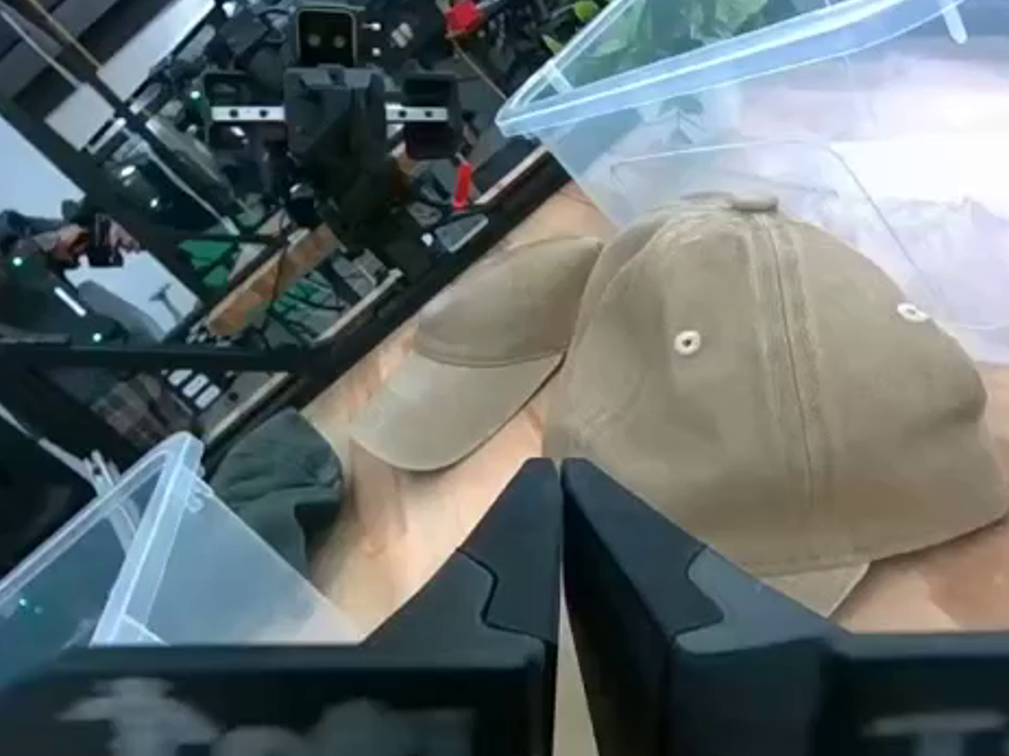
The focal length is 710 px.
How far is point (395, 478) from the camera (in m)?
0.490
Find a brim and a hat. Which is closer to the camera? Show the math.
Brim: at (445, 404), depth: about 46.8 cm
Hat: at (770, 399), depth: about 21.0 cm
Compare the depths: 21.0 < 46.8
Answer: hat
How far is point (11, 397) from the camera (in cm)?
66.4
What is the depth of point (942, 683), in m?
0.034
